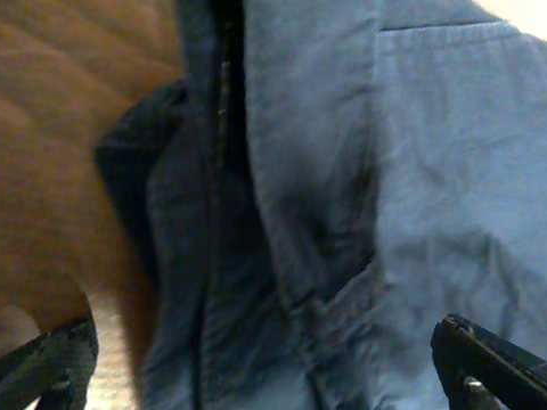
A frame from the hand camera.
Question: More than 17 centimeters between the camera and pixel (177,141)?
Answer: No.

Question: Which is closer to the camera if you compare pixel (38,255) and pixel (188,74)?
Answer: pixel (38,255)

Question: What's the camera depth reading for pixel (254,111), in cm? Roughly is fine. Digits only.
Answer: 12

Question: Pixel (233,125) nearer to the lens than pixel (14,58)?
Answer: No.

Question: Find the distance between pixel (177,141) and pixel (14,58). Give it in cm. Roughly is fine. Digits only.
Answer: 4

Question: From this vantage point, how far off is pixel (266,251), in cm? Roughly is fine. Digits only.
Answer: 13

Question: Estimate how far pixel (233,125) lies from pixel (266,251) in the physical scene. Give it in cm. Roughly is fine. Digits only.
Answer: 4

